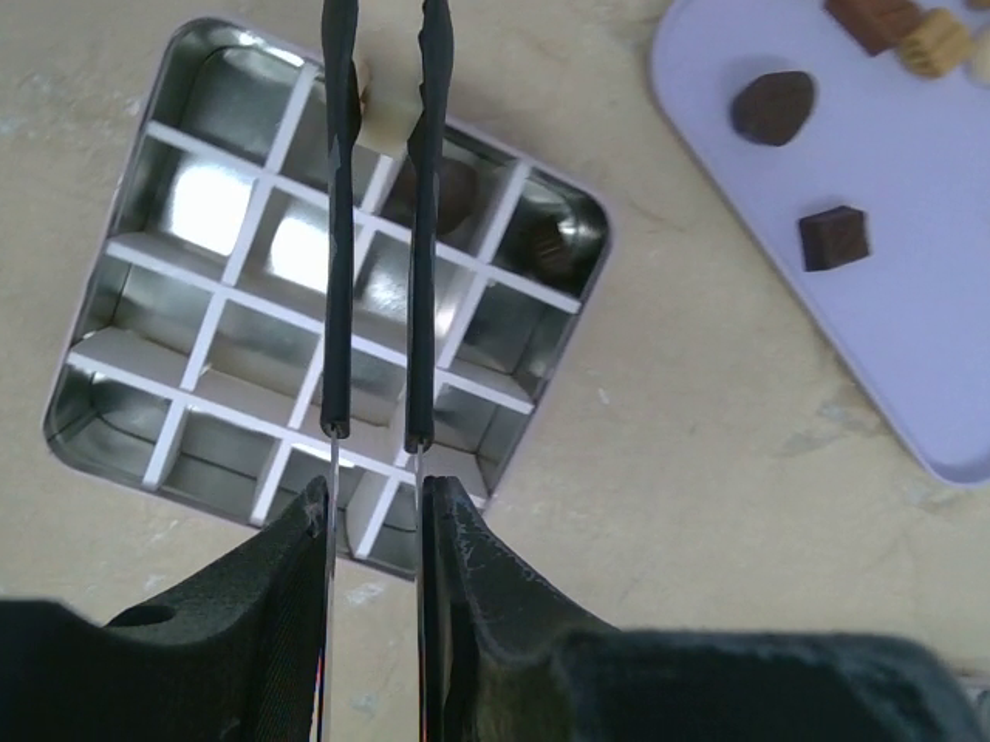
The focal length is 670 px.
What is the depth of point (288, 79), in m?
0.28
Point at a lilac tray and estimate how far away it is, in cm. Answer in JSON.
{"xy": [949, 323], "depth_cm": 34.3}
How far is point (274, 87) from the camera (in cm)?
28.2
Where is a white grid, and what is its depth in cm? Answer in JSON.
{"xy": [115, 354], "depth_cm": 26.4}
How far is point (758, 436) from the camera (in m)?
0.35
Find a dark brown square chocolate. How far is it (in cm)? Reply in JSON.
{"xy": [834, 238], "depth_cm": 31.1}
